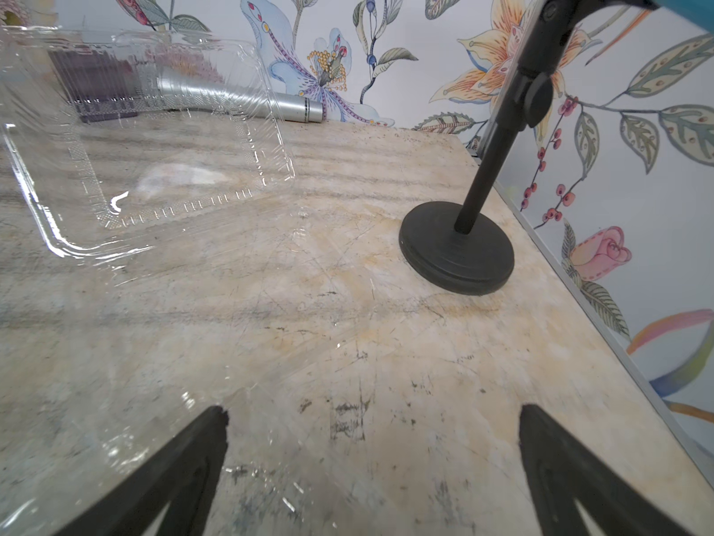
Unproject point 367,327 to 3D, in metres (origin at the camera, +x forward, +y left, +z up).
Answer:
(0.225, -0.009, -0.041)

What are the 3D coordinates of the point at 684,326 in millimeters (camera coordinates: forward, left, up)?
(255, -294, -49)

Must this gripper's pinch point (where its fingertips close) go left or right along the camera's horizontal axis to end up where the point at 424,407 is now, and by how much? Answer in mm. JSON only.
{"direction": "right", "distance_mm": 38}

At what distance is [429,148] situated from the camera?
1.500 feet

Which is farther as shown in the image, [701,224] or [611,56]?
[611,56]

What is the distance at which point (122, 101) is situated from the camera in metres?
0.363

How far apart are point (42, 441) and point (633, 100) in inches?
20.89

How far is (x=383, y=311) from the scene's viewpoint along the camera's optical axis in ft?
0.777

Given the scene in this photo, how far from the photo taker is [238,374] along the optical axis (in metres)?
0.190

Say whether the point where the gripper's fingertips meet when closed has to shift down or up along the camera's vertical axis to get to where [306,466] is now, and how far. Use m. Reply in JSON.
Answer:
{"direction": "down", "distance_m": 0.050}

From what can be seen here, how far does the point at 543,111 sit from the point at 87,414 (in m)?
0.309

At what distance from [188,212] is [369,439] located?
0.780 feet

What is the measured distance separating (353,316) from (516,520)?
0.144 metres

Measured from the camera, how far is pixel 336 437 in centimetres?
17.4

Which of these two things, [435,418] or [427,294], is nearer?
[435,418]

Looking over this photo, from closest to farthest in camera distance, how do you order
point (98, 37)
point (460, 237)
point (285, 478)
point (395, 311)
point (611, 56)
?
point (285, 478)
point (395, 311)
point (460, 237)
point (611, 56)
point (98, 37)

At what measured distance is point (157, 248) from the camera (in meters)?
0.247

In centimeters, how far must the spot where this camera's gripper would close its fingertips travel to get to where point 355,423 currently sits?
9.1

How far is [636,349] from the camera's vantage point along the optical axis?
0.293m

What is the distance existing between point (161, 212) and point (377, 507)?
273 millimetres

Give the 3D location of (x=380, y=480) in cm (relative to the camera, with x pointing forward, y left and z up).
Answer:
(16.3, -1.3, -10.5)

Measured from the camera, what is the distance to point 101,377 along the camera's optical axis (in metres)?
0.179

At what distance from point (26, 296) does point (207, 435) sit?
0.678 feet

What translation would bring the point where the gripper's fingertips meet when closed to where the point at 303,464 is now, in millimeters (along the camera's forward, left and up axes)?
(66, 33, -49)

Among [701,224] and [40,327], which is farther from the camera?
[701,224]

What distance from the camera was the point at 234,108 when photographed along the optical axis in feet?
1.349

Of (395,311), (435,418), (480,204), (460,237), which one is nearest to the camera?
(435,418)
